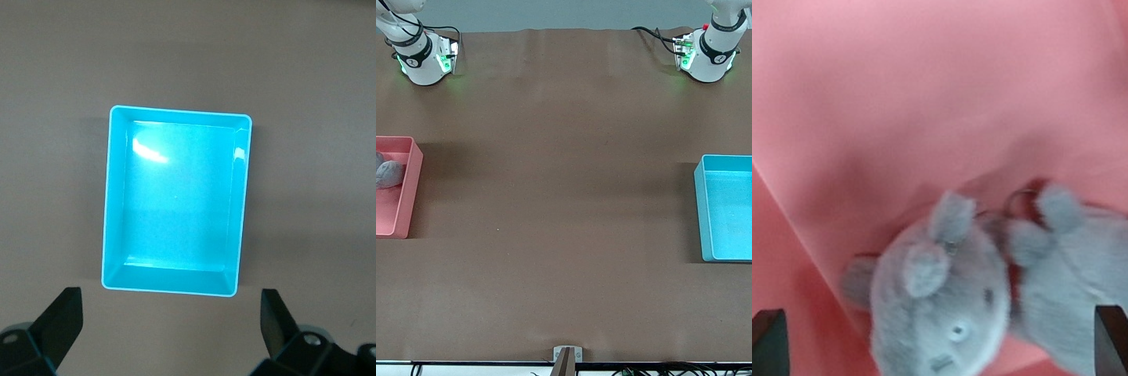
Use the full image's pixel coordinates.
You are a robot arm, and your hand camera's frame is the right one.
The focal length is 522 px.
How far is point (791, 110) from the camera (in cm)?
29.0
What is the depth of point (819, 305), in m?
0.31
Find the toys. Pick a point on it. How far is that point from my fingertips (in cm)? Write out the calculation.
Where the fingertips would meet: pixel (941, 316), depth ≈ 16.4 cm
Toys: pixel (947, 319), depth ≈ 24.0 cm
Forward = object depth - fingertip depth = 24.0 - 16.4 = 7.6 cm
Right of the fingertips ≈ -0.2 cm
Down from the fingertips ≈ 2.9 cm
Straight-line distance = sqrt(forward^2 + right^2 + down^2) = sqrt(7.6^2 + (-0.2)^2 + 2.9^2) = 8.1 cm
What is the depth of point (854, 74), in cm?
28.5
